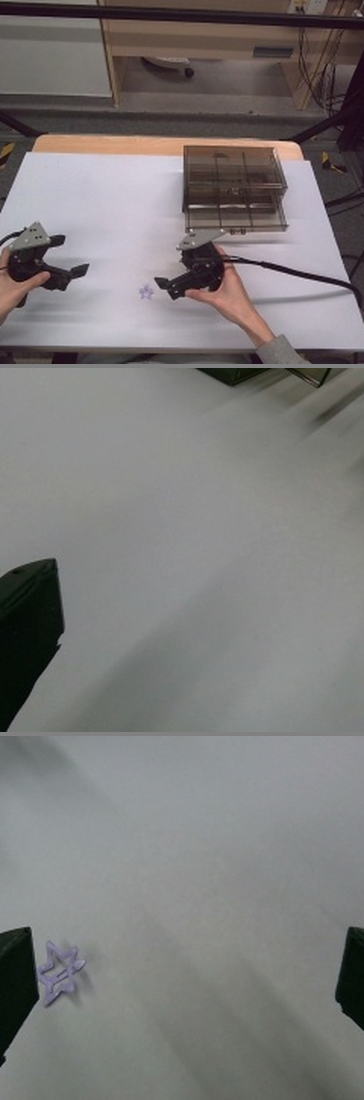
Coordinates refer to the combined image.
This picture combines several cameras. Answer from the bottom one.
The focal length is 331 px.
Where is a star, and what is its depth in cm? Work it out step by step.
Position in the image: (60, 972)
Opposite edges: (48, 1005), (68, 947)
Apparent size = √((68 − 48)² + (1005 − 947)²) = 61 px
True size ≈ 2.8 cm
Distance from the camera = focal length × true size / apparent size = 331 × 2.8 / 61 = 15.2 cm
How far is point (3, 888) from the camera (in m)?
0.185
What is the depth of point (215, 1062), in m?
0.124
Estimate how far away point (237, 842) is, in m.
0.178
